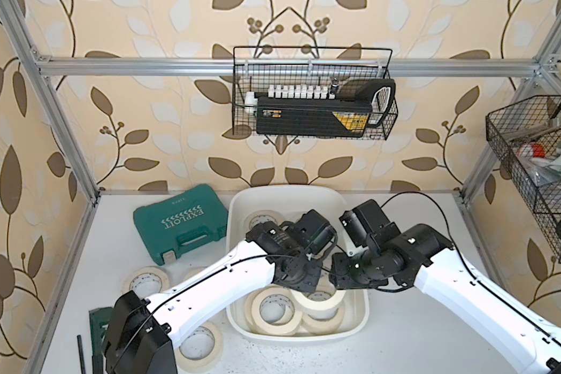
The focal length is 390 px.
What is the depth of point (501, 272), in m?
1.109
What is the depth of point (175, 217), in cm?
110.4
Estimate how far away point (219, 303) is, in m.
0.513
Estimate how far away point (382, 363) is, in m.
0.906
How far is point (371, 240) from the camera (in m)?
0.605
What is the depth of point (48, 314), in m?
1.026
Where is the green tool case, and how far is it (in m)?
(170, 226), 1.085 m
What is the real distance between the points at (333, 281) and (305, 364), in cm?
27.4
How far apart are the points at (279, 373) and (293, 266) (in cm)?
40.5
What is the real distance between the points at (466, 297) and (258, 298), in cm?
50.3
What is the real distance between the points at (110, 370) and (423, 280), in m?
0.436
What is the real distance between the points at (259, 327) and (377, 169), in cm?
63.4
